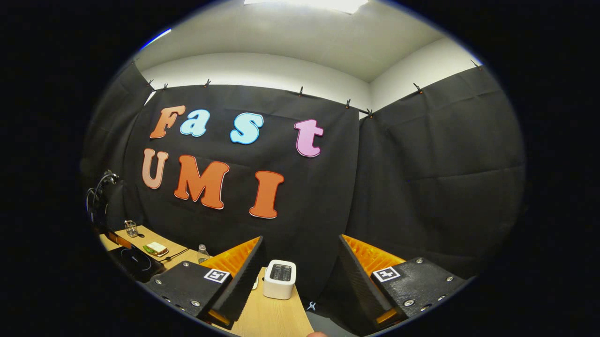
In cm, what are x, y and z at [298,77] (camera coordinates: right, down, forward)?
(-3.6, -145.7, 166.9)

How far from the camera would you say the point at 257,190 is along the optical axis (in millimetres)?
796

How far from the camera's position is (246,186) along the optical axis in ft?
2.583

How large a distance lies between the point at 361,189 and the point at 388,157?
0.272m

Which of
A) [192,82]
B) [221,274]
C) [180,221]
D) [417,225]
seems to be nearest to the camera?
[221,274]

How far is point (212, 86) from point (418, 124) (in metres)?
1.551

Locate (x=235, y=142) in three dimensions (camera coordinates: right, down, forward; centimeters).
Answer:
(-38.3, -19.6, 80.9)

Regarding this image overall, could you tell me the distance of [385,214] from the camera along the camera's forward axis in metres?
0.633

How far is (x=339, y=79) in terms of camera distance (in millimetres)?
1809

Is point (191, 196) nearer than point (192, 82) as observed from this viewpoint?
Yes

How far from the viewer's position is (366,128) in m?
0.995

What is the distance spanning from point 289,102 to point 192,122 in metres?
0.714

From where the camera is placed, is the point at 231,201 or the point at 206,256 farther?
the point at 231,201

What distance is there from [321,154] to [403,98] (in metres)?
0.697

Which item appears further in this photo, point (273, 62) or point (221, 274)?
point (273, 62)

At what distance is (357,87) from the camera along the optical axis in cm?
184.1

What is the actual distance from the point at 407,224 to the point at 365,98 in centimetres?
203.6

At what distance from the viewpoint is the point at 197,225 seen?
697 millimetres

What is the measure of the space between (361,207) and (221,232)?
83.7cm

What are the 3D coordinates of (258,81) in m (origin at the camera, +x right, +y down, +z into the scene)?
(-0.537, -1.303, 1.523)

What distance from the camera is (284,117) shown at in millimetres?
900

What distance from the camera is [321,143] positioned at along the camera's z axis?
35.44 inches

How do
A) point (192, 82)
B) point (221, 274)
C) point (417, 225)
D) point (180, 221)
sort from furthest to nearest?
1. point (192, 82)
2. point (180, 221)
3. point (417, 225)
4. point (221, 274)
